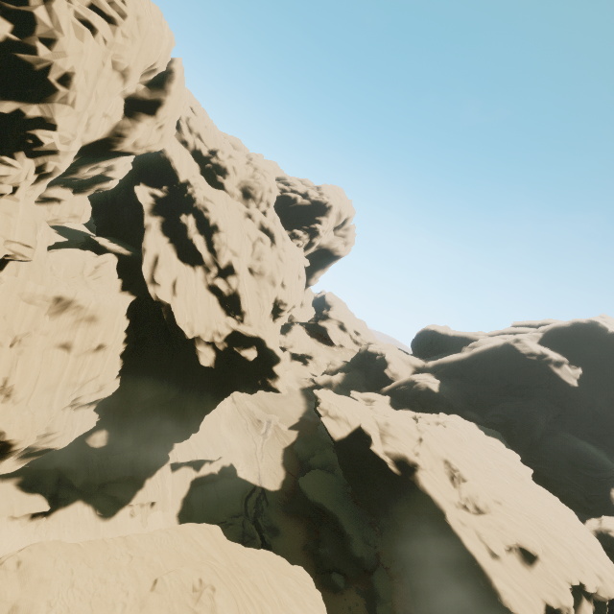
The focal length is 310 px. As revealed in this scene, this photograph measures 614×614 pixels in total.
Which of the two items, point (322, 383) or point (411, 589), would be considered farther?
point (322, 383)

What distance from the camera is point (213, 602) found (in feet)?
51.1

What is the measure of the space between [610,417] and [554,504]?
2850cm

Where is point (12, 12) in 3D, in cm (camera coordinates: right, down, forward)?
(-1577, -1577, 1647)

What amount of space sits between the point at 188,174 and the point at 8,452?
36712mm

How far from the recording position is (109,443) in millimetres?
29547

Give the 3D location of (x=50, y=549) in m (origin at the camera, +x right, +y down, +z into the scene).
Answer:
(-13.43, 12.67, 16.06)

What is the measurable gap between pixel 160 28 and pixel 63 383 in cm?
2936

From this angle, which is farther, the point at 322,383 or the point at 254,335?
the point at 322,383

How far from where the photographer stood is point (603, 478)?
156ft

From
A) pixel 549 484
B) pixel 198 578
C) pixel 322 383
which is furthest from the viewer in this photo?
pixel 322 383

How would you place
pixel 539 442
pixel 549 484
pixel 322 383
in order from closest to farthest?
pixel 549 484 → pixel 539 442 → pixel 322 383

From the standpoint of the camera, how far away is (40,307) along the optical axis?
818 inches

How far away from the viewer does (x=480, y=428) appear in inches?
2013

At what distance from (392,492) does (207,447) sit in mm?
25422

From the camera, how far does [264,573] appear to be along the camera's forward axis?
71.2 feet

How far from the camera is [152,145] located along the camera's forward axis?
2772cm

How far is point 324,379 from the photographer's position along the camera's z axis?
254ft

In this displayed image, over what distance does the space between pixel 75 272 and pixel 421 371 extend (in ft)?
236

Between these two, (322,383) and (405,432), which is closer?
(405,432)

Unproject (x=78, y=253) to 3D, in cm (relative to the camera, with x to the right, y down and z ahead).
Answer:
(-2295, -534, 3080)

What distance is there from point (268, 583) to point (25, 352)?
2272 centimetres

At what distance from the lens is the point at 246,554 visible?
23.5 metres
